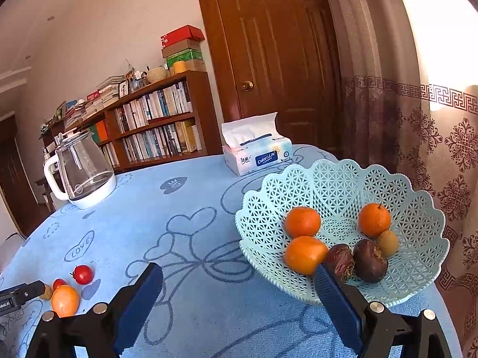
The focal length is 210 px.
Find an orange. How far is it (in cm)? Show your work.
Position in the image: (305, 253)
Edge pixels: (296, 271), (313, 237)
Size in the image = √((313 - 296)² + (271 - 237)²) = 38 px
Physical size ≈ 3.4 cm
Depth = focal length × physical size / size in the image = 210 × 3.4 / 38 = 18.8 cm
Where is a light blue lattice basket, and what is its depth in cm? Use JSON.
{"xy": [337, 189], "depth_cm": 25.9}
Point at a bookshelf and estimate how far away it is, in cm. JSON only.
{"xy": [202, 114], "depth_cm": 117.6}
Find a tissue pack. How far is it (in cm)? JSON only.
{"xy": [254, 146], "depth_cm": 39.5}
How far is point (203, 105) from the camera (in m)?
1.178
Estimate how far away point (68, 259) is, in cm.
27.0
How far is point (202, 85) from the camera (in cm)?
113.7
